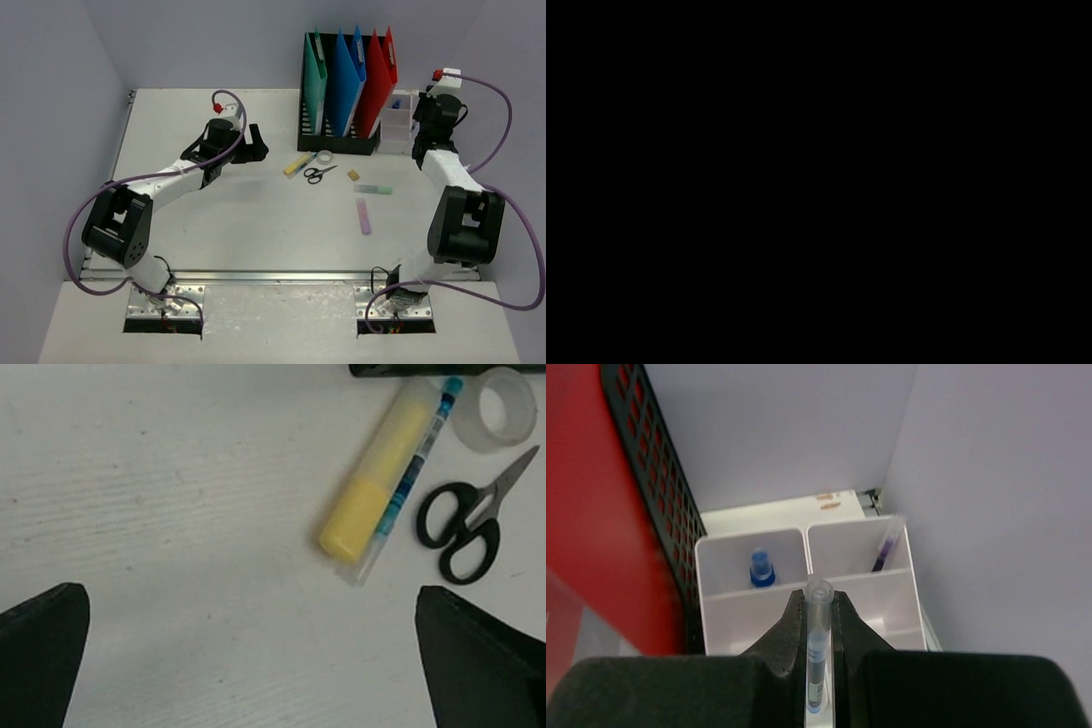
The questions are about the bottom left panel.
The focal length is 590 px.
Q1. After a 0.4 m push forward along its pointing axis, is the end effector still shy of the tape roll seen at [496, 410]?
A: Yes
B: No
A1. B

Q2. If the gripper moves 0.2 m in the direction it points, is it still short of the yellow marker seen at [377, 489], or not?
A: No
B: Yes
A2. A

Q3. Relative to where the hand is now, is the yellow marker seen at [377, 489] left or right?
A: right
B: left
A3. A

